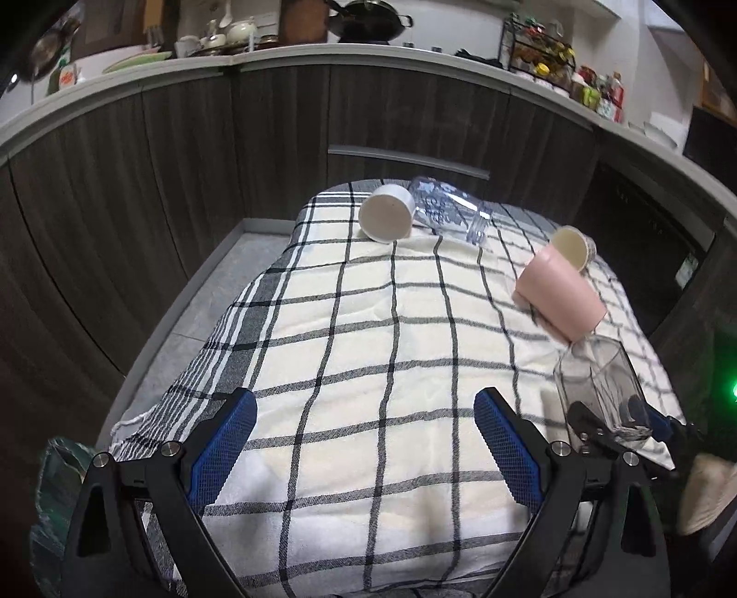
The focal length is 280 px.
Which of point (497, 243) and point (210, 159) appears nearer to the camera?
point (497, 243)

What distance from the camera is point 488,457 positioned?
0.18 metres

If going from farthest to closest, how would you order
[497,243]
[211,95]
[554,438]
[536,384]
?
[211,95] > [497,243] > [536,384] > [554,438]

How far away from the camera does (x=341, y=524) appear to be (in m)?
0.14

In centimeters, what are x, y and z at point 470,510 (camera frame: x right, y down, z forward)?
(7.3, 13.7, 15.0)

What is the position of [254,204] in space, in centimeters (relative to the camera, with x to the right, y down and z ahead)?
(-47.6, -46.3, 109.3)

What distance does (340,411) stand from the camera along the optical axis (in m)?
0.20

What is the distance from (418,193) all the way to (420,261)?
0.344ft

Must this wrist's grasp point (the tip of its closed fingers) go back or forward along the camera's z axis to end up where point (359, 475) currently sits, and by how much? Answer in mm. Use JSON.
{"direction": "forward", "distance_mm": 37}

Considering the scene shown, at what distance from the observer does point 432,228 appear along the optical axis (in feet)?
1.31

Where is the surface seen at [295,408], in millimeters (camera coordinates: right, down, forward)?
(-52, 72, 199)

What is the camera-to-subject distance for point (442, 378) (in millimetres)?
229

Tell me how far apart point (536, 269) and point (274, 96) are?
995 millimetres

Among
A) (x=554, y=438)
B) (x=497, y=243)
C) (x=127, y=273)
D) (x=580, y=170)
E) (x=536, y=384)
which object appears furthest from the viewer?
(x=580, y=170)

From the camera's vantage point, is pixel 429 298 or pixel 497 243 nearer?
pixel 429 298

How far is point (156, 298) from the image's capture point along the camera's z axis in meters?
0.69

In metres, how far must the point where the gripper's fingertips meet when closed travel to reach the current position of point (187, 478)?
0.09

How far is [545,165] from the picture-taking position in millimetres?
780

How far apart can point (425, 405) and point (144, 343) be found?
2.703ft

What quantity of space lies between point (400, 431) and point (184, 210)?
904mm

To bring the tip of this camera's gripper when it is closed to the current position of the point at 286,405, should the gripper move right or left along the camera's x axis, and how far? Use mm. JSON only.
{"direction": "left", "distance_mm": 59}

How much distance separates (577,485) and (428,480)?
138mm

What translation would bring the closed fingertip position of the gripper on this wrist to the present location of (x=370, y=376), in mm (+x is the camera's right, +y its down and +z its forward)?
(5, 17, 95)

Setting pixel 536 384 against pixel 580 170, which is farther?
pixel 580 170

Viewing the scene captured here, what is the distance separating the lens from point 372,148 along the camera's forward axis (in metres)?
0.88

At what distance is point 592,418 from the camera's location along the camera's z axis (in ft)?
0.43

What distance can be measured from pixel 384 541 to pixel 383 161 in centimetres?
102.6
